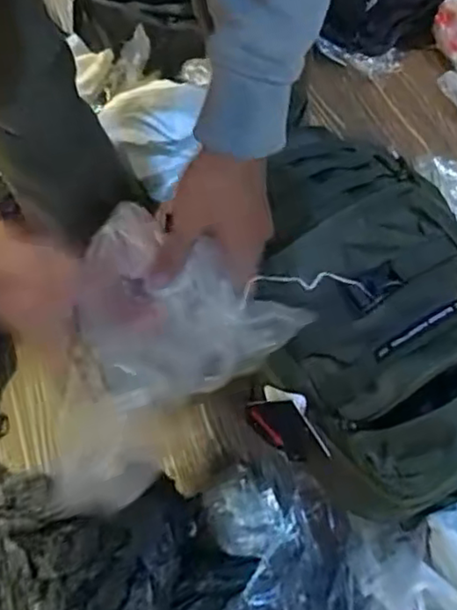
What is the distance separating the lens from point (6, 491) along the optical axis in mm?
846

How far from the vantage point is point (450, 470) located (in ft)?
1.763

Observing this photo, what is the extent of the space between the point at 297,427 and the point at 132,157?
38.5 cm

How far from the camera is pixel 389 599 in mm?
626

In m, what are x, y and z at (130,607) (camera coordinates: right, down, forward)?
(-0.074, 0.254, 0.629)

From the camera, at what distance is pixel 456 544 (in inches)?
22.68

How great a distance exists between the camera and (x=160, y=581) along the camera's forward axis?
2.011 ft

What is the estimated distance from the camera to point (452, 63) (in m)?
0.992

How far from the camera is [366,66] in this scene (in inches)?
40.58

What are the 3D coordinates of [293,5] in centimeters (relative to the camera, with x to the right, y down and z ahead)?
(3.8, -18.2, 34.8)

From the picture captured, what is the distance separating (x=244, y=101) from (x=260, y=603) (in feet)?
1.649

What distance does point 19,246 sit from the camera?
38.7cm

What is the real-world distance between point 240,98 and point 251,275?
0.139 metres

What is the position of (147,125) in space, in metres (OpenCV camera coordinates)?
(-0.098, -0.234, 0.792)

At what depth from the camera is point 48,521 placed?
812 mm
